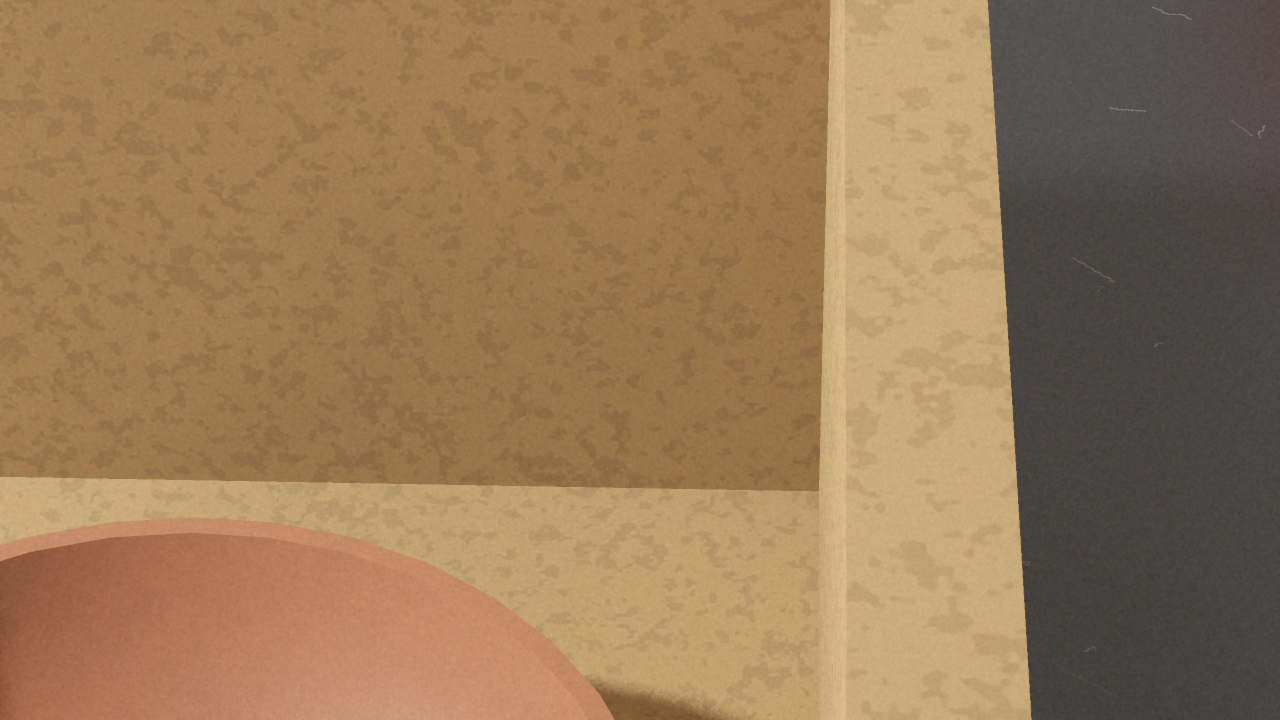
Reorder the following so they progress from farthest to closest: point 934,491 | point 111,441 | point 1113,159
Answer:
point 1113,159, point 111,441, point 934,491

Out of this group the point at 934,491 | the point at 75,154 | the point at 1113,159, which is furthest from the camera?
the point at 1113,159

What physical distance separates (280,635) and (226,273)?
2.41 inches

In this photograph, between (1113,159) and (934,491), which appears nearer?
(934,491)

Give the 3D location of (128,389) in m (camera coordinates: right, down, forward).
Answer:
(-0.077, 0.004, 0.490)

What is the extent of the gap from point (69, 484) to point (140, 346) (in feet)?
0.101

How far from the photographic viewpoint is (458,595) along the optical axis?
428 millimetres

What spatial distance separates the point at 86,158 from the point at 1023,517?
0.151m

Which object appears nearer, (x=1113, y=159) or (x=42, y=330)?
(x=42, y=330)

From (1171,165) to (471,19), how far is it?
0.166 metres

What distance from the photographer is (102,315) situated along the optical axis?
1.577 feet

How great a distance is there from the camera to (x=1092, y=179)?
1.836ft

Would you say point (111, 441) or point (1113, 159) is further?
point (1113, 159)

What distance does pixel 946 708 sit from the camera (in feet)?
0.777

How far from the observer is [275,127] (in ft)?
1.497

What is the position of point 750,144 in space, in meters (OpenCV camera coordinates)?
(0.015, -0.030, 0.454)

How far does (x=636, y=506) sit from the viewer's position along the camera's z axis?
49.6 cm

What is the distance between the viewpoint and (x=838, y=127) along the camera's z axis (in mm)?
335

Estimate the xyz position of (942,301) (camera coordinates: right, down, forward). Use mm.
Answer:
(25, -5, 272)

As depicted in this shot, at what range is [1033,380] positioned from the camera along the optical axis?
52.0 centimetres

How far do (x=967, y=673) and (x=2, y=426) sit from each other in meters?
0.285

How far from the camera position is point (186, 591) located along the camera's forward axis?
1.448 feet

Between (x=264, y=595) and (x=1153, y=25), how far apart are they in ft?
0.757
